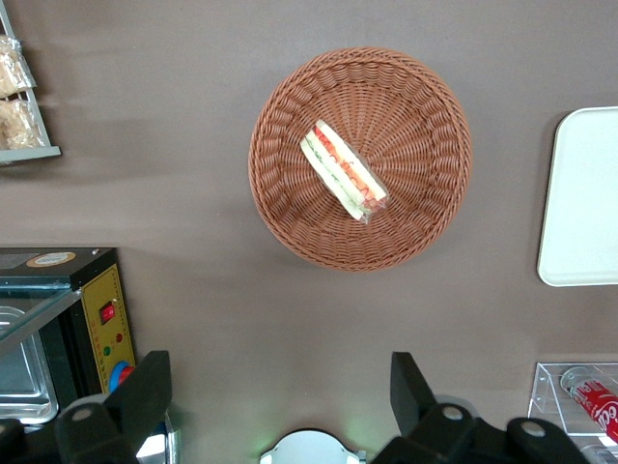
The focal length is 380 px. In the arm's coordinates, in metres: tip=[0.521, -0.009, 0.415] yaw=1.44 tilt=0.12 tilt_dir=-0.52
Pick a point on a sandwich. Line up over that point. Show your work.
Sandwich: pixel (343, 173)
Spot straight below the gripper: (313, 198)
Error right in the picture ≈ 0.040 m
Error up in the picture ≈ 0.045 m
Picture right, in the arm's axes = (cos(yaw), sin(yaw)) = (cos(1.44), sin(1.44)) = (0.130, 0.991)
Picture up, in the arm's axes = (-sin(yaw), cos(yaw)) = (-0.991, 0.130)
Move = error right · picture right + error up · picture up = 0.040 · (0.130, 0.991) + 0.045 · (-0.991, 0.130) = (-0.039, 0.045) m
Target = tip + move = (0.521, -0.009) + (-0.039, 0.045) = (0.482, 0.036) m
Distance to move = √((-0.039)² + 0.045²) = 0.060 m
Lined up already (within 0.02 m)? 0.060 ≥ 0.02, so no
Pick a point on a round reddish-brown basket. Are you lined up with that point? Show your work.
Round reddish-brown basket: pixel (424, 214)
Spot straight below the gripper: (313, 198)
Error right in the picture ≈ 0.159 m
Error up in the picture ≈ -0.020 m
Picture right, in the arm's axes = (cos(yaw), sin(yaw)) = (cos(1.44), sin(1.44)) = (0.130, 0.991)
Picture up, in the arm's axes = (-sin(yaw), cos(yaw)) = (-0.991, 0.130)
Move = error right · picture right + error up · picture up = 0.159 · (0.130, 0.991) + (-0.020) · (-0.991, 0.130) = (0.040, 0.155) m
Target = tip + move = (0.521, -0.009) + (0.040, 0.155) = (0.561, 0.146) m
Distance to move = √(0.040² + 0.155²) = 0.160 m
Lined up (within 0.02 m)? 0.160 ≥ 0.02, so no
